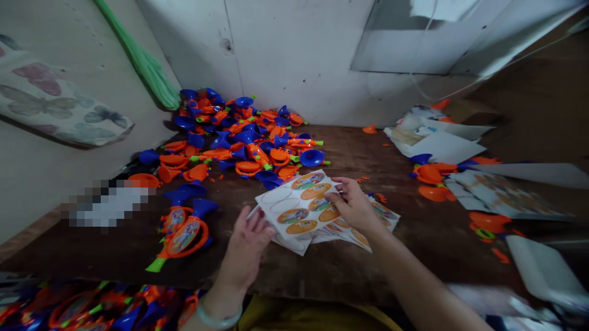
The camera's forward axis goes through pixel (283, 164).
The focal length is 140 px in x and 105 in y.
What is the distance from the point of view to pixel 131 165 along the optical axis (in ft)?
1.608

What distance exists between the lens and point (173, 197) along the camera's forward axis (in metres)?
0.373

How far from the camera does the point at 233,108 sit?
646 mm

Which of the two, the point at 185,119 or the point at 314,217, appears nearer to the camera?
the point at 314,217

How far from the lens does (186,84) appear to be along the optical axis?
651 millimetres

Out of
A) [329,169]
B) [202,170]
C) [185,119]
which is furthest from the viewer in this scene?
[185,119]

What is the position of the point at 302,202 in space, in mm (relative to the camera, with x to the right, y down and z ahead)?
(38, 100, 290)

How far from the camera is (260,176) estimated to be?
1.470ft

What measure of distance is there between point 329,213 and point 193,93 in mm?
806

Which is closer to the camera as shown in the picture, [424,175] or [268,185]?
[268,185]

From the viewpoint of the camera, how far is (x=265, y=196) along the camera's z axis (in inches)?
12.26

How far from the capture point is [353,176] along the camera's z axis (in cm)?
49.7

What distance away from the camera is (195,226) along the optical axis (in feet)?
1.025

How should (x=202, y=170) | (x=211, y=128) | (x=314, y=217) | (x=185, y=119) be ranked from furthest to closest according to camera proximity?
1. (x=211, y=128)
2. (x=185, y=119)
3. (x=202, y=170)
4. (x=314, y=217)

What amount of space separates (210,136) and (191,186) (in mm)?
362

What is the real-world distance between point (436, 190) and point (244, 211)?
0.549m

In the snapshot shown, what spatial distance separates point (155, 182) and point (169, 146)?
0.636 ft

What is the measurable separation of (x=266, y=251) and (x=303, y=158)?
0.313 meters

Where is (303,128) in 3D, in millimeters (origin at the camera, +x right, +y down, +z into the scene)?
(104, -245, 744)

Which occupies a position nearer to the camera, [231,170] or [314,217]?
[314,217]

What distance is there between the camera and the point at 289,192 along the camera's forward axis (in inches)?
11.52

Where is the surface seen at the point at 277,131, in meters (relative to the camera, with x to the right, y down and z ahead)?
(-0.028, -0.188, 0.615)

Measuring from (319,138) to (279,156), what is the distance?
31.9 cm
